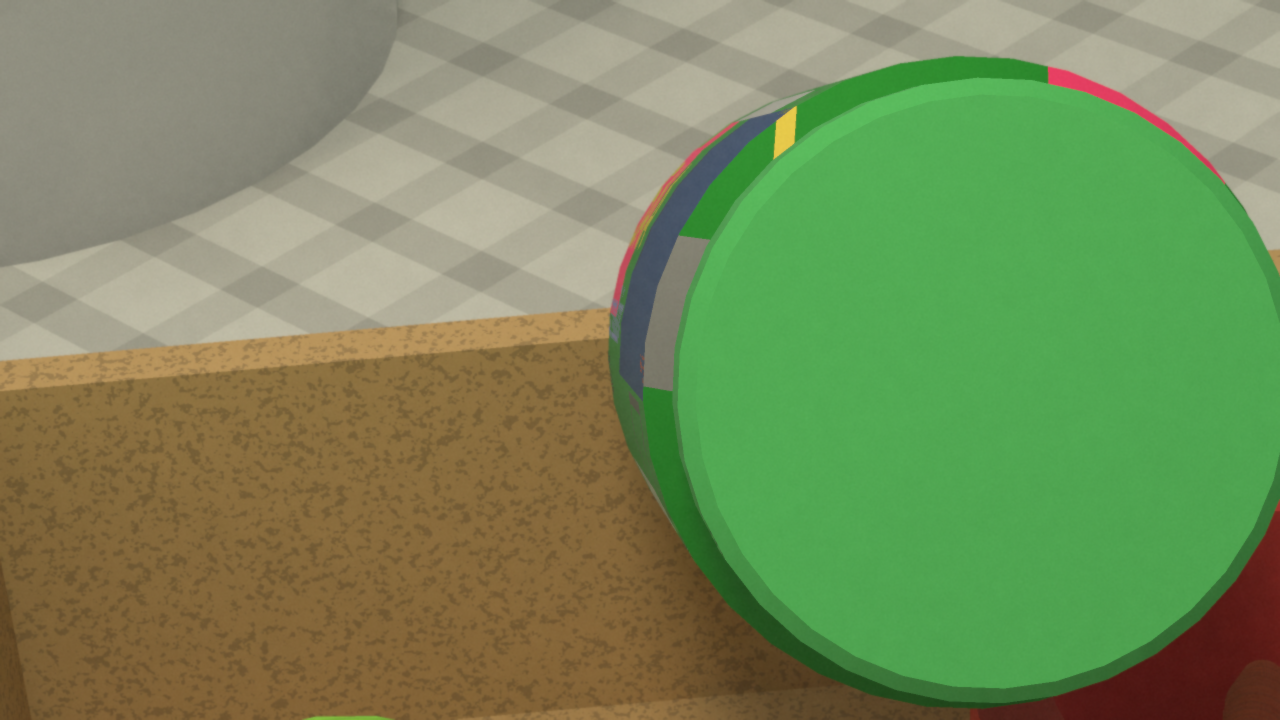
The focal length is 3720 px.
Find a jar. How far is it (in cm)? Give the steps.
Pixel: (955, 378)
Edges: (944, 57), (944, 706)
Size in the image = 706 - 57 = 649 px
Physical size ~ 7.8 cm
Depth = focal length * physical size / size in the image = 3720 * 7.8 / 649 = 44.7 cm
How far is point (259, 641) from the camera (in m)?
0.603
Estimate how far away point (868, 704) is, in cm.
61.1
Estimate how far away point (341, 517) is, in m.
0.591
